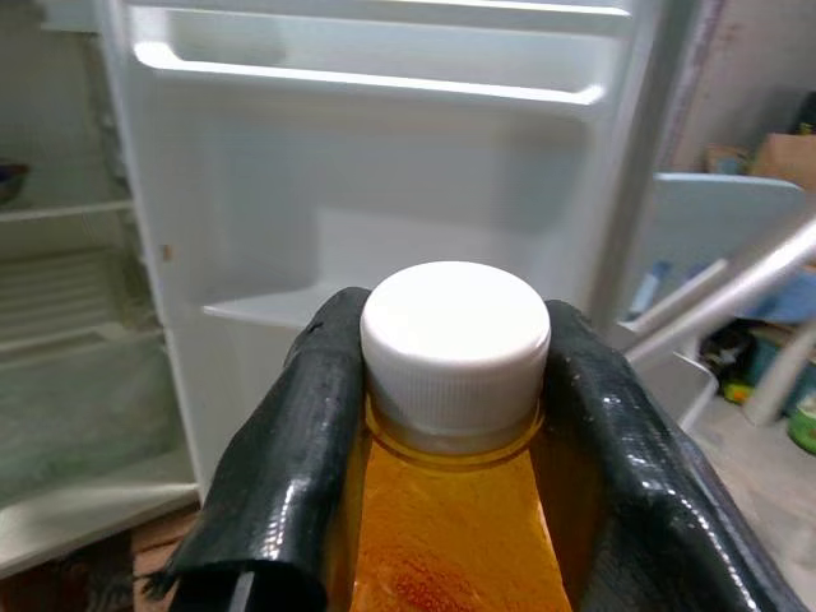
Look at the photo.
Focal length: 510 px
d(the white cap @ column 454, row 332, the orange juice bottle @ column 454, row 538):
0.04 m.
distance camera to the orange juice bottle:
0.08 m.
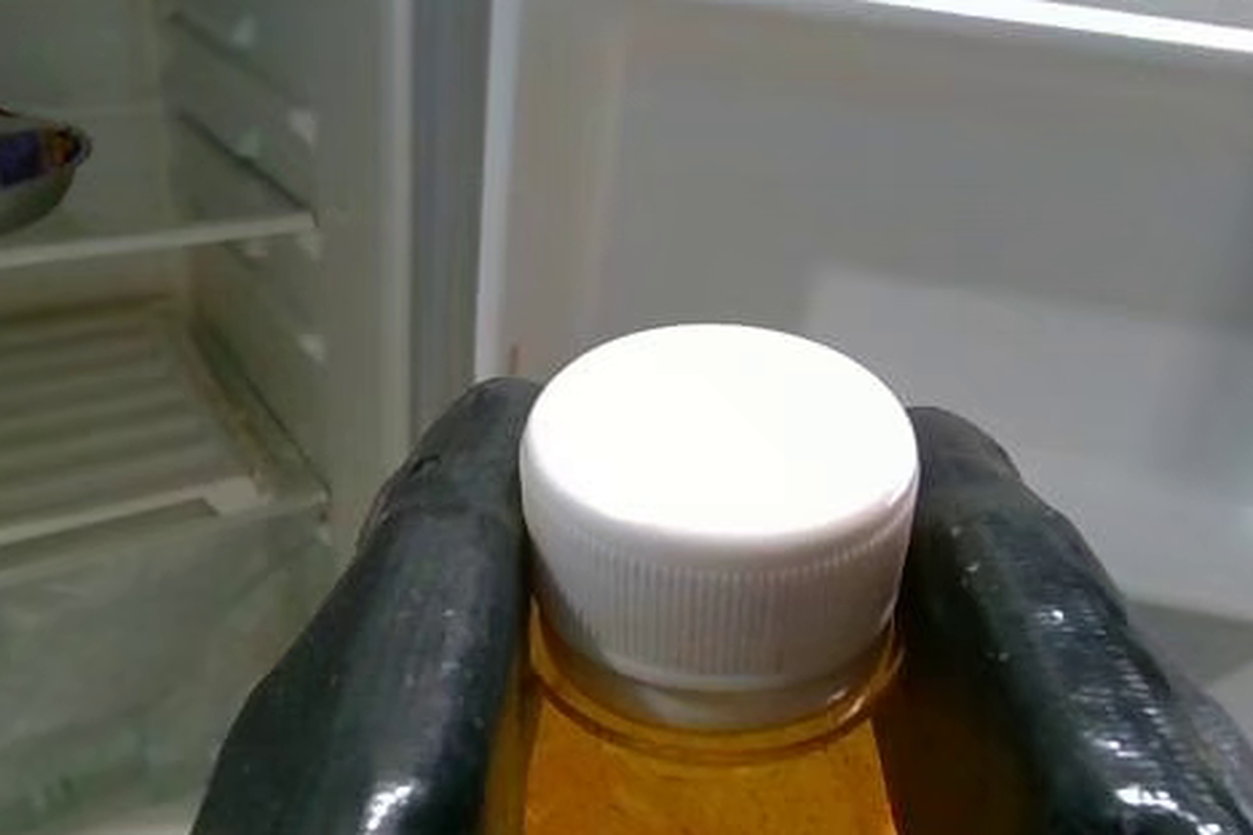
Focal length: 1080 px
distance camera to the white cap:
0.07 m.
